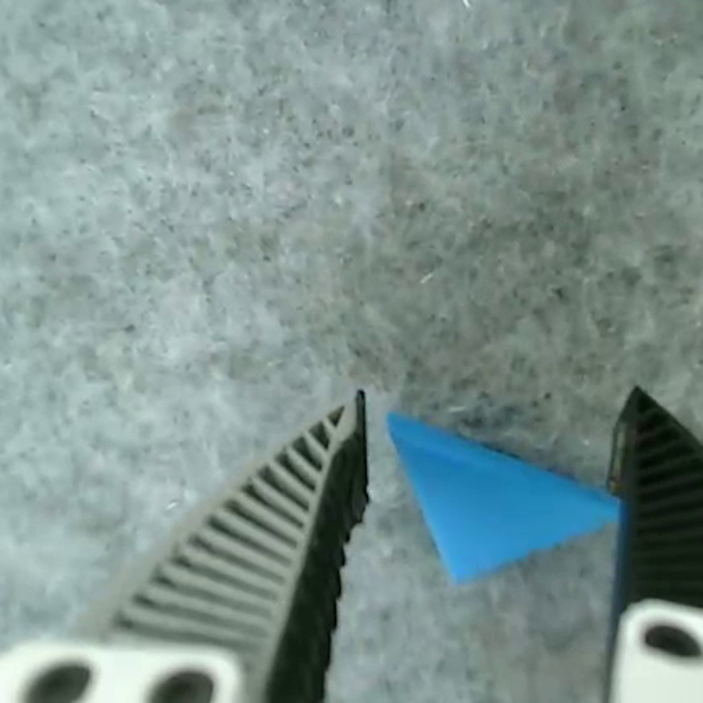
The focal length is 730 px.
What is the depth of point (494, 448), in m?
0.14
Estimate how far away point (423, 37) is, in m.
0.13
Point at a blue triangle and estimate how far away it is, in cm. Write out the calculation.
Position in the image: (494, 509)
Edge pixels: (460, 581), (507, 455)
Apparent size = √((507 − 460)² + (581 − 455)²) = 134 px
Real size ≈ 2.5 cm
Depth = focal length × real size / apparent size = 730 × 2.5 / 134 = 13.6 cm
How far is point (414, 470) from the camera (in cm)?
13.0
